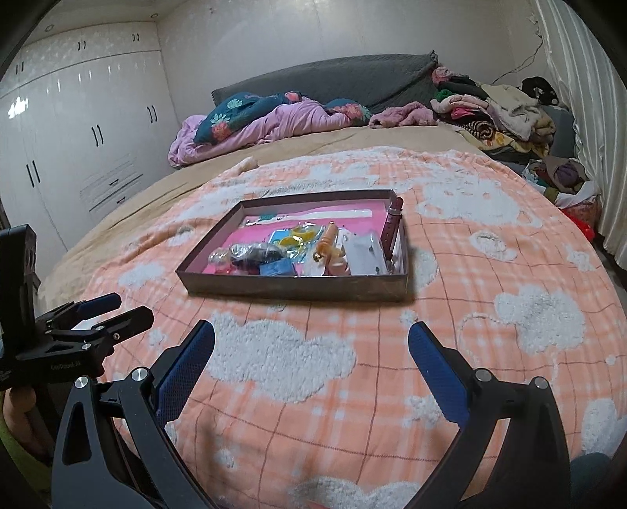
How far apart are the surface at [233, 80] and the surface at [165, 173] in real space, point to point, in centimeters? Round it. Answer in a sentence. The real-world distance between the surface at [233, 80] and the surface at [165, 173] is approximately 131 cm.
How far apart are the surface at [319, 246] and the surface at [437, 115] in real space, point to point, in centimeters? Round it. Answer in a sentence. The real-world distance between the surface at [319, 246] and the surface at [437, 115] is approximately 187 cm.
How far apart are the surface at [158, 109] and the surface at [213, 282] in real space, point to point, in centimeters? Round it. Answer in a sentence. The real-world distance between the surface at [158, 109] and the surface at [213, 282] is approximately 299 cm.
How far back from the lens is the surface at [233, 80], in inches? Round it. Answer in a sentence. The range from the camera to the surface at [233, 80] is 76 in.
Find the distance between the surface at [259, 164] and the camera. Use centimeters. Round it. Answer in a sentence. The camera is separated from the surface at [259, 164] by 95 cm.
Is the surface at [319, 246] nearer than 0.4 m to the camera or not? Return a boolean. True
